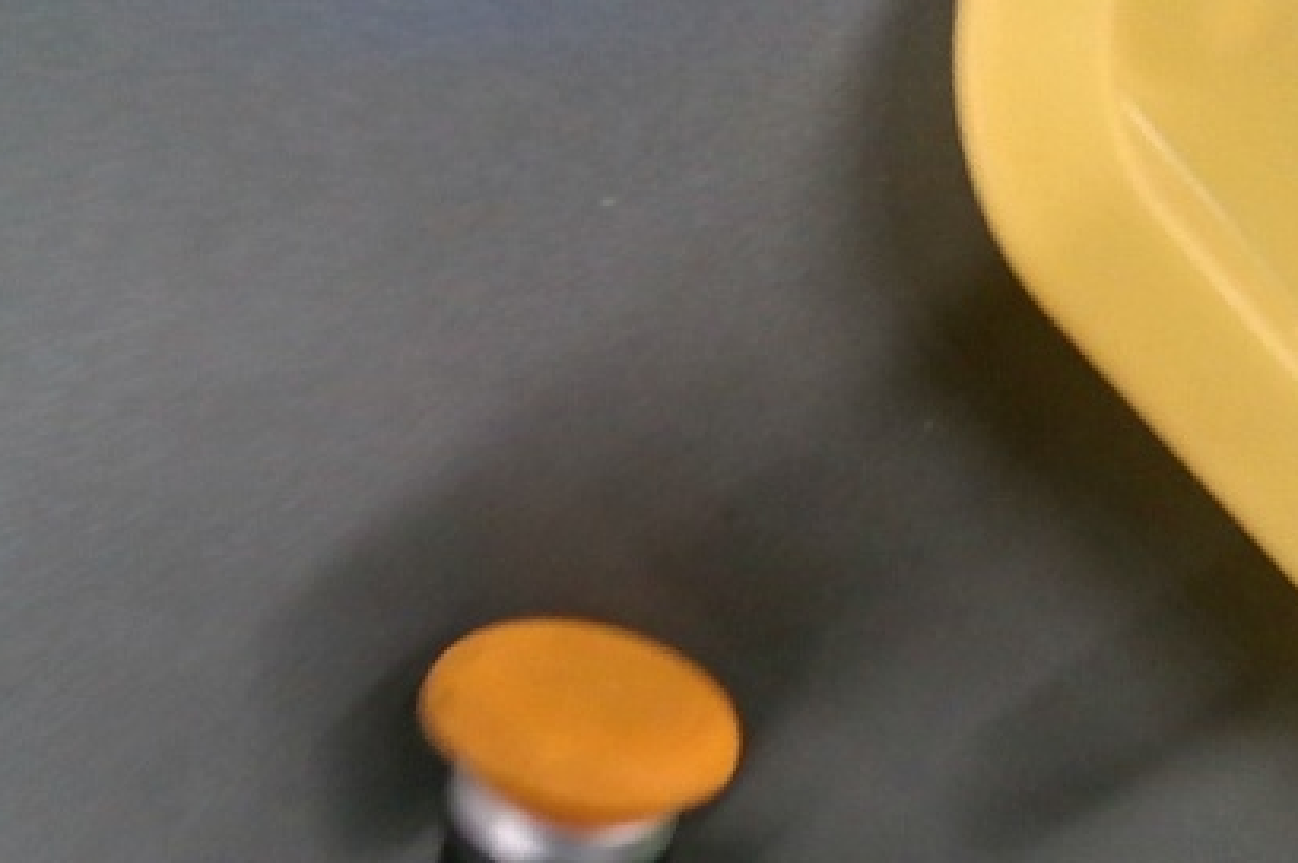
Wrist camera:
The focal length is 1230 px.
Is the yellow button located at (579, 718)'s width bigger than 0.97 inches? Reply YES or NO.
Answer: YES
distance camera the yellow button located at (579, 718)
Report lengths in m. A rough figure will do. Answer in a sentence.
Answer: Measured from the camera, the yellow button located at (579, 718) is 0.15 meters away.
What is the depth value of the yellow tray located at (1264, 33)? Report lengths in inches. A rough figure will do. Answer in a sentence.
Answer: The distance between the lens and the yellow tray located at (1264, 33) is 5 inches.
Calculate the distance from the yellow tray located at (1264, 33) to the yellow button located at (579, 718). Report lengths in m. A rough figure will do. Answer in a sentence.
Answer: A straight line from the yellow tray located at (1264, 33) to the yellow button located at (579, 718) would be 0.11 meters long.
